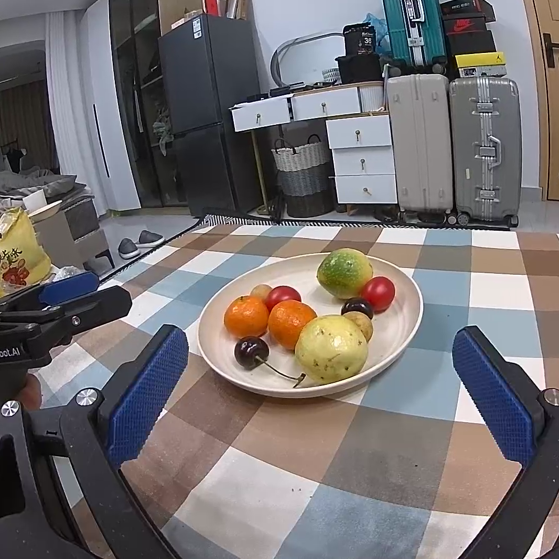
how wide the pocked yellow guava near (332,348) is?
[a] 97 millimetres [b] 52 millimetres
b
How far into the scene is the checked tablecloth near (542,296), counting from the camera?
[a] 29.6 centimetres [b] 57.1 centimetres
a
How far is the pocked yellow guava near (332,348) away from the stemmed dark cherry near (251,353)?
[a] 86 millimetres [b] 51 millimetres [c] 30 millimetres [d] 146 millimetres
a
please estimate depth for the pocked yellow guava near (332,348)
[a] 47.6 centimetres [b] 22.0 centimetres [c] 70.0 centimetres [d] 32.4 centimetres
b
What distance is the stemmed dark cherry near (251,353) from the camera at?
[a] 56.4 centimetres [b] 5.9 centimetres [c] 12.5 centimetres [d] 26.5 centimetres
d
